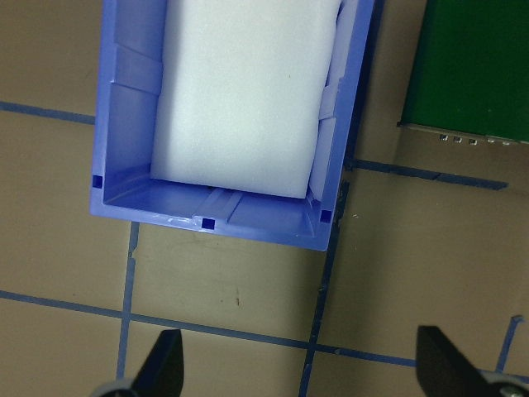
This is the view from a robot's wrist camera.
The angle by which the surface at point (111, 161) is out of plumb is 3 degrees.
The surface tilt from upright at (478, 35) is 89 degrees.
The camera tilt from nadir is 11 degrees.
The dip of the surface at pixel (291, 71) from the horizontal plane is 1 degree.
